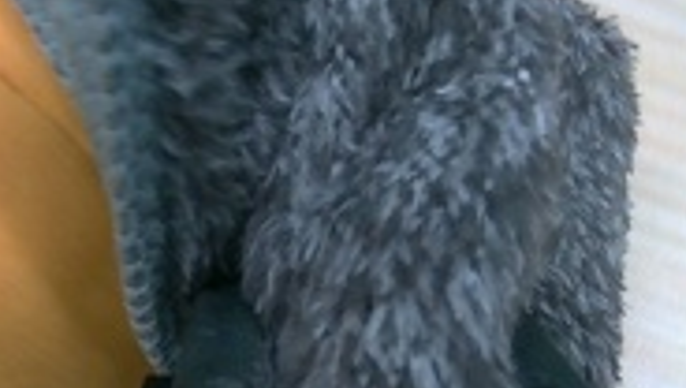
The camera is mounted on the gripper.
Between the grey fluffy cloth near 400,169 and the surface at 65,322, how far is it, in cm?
About 4.5 cm
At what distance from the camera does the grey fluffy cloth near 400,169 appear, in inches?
About 3.4 in
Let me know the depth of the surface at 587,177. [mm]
About 126 mm
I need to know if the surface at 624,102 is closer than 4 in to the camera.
No
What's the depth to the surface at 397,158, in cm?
About 8.7 cm
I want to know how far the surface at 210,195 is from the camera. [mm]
About 97 mm
